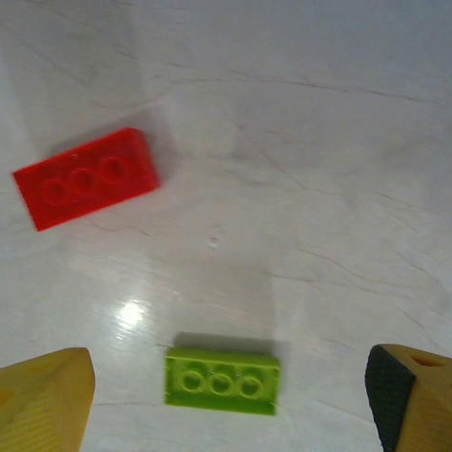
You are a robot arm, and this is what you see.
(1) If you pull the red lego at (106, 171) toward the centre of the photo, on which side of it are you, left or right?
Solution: Right
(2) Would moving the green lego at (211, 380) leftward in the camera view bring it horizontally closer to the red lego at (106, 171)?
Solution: Yes
